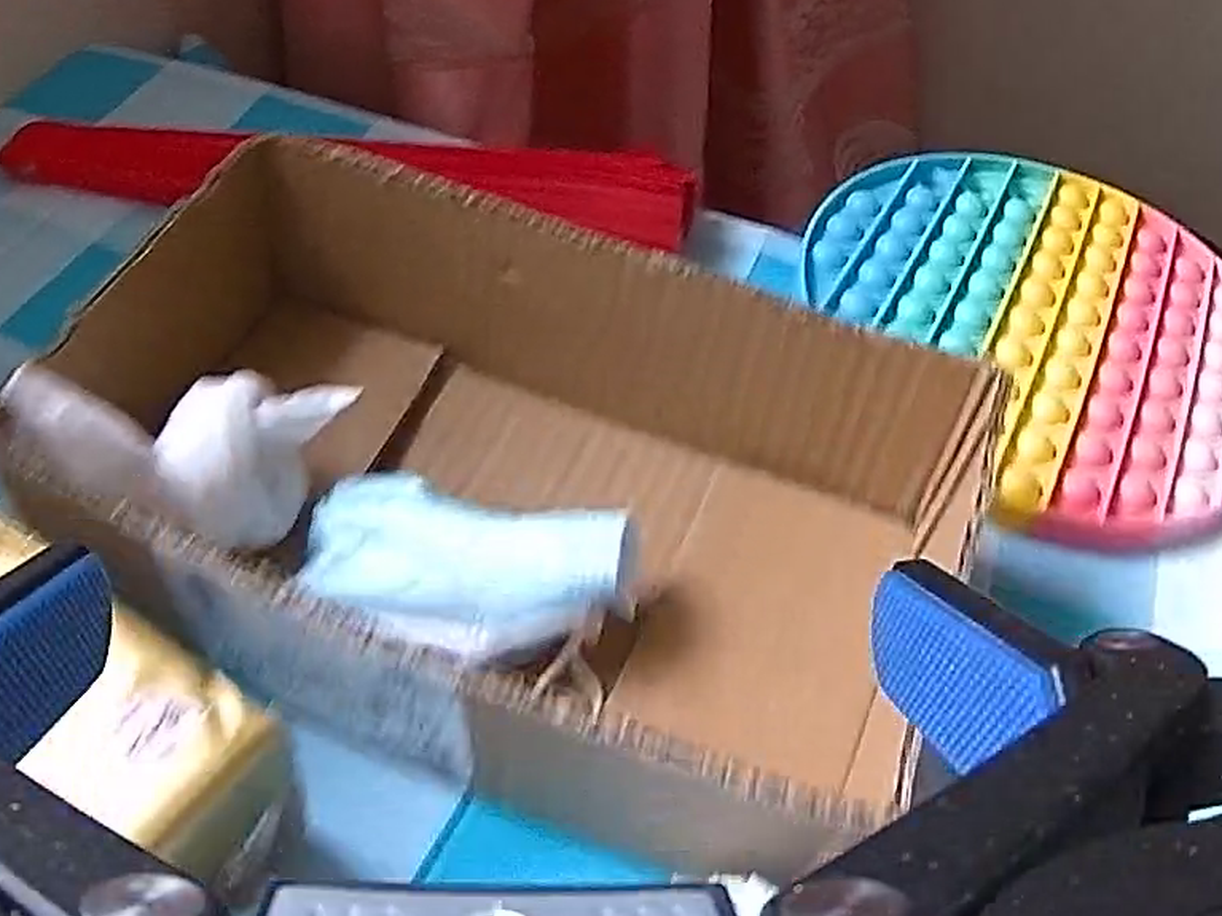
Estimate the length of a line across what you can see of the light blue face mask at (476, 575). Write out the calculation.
Real span ≈ 8.0 cm
Edge pixels: (309, 546), (624, 602)
Span in the image = sqrt((624 - 309)^2 + (602 - 546)^2) = 320 px
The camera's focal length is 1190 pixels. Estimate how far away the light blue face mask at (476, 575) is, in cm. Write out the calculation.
Depth = focal length * real span / span in the image = 1190 * 8.0 / 320 = 29.8 cm
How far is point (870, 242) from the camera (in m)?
0.43
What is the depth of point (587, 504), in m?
0.34
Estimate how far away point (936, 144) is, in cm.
109.5
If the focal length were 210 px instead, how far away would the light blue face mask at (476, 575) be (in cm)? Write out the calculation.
Depth = focal length * real span / span in the image = 210 * 8.0 / 320 = 5.2 cm
